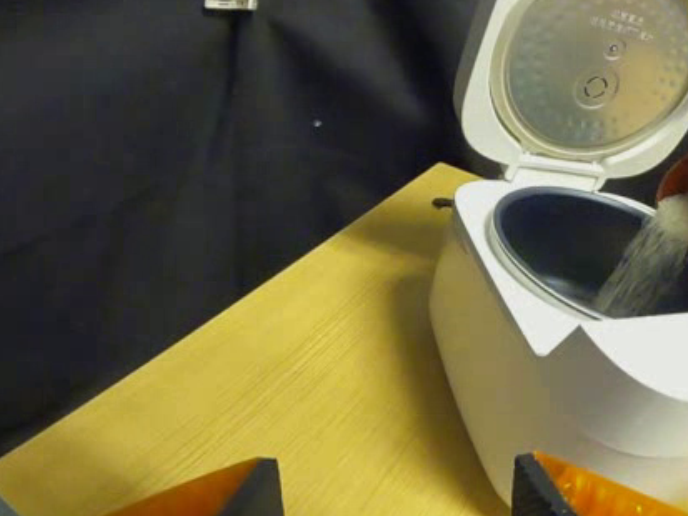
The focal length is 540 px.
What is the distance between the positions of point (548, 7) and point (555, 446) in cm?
35.0

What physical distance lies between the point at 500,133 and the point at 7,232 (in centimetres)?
68.3

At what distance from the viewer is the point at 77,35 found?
2.034 feet

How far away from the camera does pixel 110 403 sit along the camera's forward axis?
36.1 cm

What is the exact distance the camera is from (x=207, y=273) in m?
1.061

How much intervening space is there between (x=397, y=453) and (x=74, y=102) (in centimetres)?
66.9

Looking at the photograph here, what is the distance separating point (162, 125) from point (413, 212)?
44.7 cm

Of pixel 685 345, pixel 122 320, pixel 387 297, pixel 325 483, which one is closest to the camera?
pixel 685 345

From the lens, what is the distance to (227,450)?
348mm

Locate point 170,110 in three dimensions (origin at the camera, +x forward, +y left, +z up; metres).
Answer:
(0.821, 0.292, 0.272)

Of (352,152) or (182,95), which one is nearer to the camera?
(182,95)

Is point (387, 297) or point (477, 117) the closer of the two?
point (477, 117)

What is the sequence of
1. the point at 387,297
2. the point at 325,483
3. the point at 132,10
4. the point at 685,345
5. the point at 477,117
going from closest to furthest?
1. the point at 685,345
2. the point at 325,483
3. the point at 477,117
4. the point at 387,297
5. the point at 132,10

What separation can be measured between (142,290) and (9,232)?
12.52 inches

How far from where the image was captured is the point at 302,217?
3.382 feet

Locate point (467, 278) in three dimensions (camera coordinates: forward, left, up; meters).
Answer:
(0.375, -0.088, -0.018)

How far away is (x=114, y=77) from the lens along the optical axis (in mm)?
703

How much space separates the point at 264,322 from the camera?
47.9cm

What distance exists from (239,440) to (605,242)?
14.89 inches

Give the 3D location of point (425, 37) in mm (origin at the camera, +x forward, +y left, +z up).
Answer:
(786, -127, 405)

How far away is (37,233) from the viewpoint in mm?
719

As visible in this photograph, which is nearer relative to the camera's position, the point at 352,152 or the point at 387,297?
the point at 387,297

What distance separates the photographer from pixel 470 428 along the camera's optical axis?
35.6 cm
